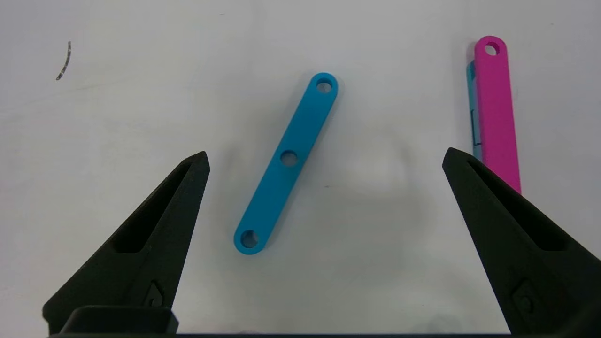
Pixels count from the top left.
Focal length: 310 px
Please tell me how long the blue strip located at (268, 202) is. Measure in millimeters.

117 mm

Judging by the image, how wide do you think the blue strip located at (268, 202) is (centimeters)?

1.8 cm

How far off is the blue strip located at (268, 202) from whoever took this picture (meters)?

0.171 m

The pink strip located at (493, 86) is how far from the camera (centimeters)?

18.6 cm

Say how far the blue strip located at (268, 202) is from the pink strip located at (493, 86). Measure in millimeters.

154 mm

